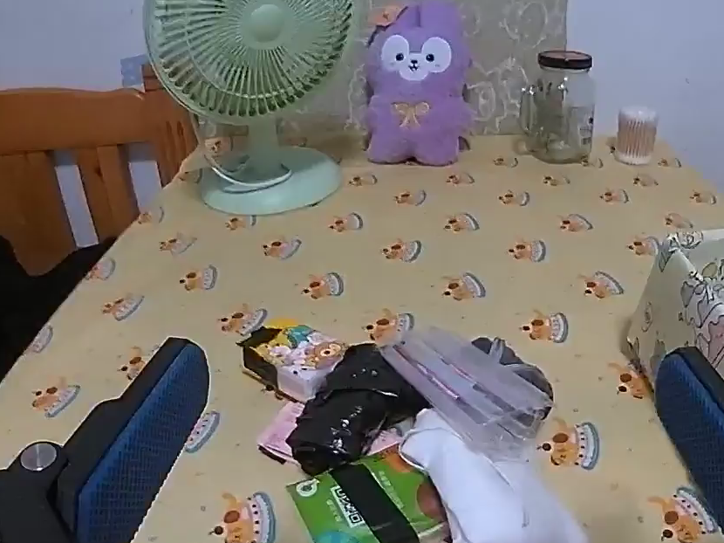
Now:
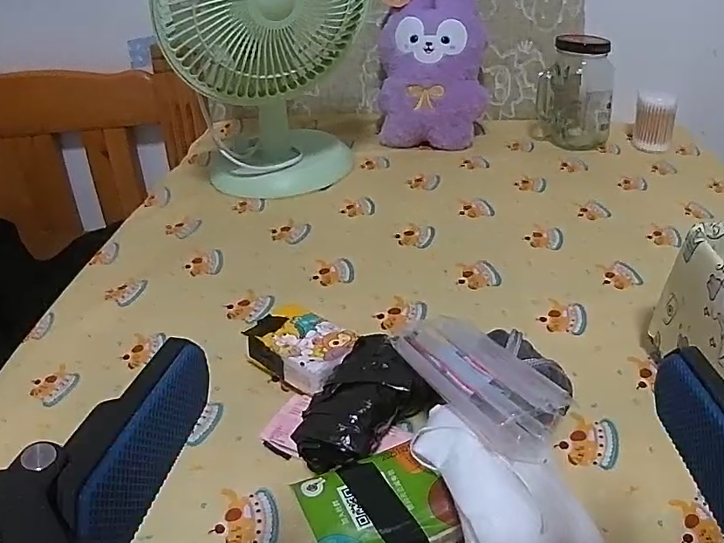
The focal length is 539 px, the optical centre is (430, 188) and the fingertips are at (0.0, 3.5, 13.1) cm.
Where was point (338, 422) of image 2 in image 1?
[331, 426]
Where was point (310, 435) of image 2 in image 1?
[304, 439]
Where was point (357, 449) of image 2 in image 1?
[349, 451]
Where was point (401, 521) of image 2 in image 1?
[392, 518]
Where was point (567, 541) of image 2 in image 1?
[549, 535]
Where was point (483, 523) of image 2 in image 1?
[469, 518]
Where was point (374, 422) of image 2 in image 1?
[365, 425]
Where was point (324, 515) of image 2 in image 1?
[319, 514]
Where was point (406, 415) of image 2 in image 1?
[395, 419]
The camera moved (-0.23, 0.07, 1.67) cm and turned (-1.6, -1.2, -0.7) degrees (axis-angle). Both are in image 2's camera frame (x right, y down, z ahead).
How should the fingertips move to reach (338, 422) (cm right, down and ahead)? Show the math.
In image 1: (331, 426)
Lens distortion: too large to triangulate
Depth ≈ 24.8 cm
Right of the camera ≈ -4.6 cm
Down from the camera ≈ 11.6 cm
From the fingertips = (right, down, depth) − fingertips = (-4.6, 11.6, 24.8) − (0.0, 3.5, 13.1) = (-4.6, 8.1, 11.7) cm
Would the fingertips close on that exact spot? no
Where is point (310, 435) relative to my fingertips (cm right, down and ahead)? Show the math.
In image 1: (304, 439)
Lens distortion: too large to triangulate
Depth ≈ 24.2 cm
Right of the camera ≈ -5.9 cm
Down from the camera ≈ 12.2 cm
From the fingertips = (right, down, depth) − fingertips = (-5.9, 12.2, 24.2) − (0.0, 3.5, 13.1) = (-5.9, 8.7, 11.1) cm
Would the fingertips close on that exact spot? no
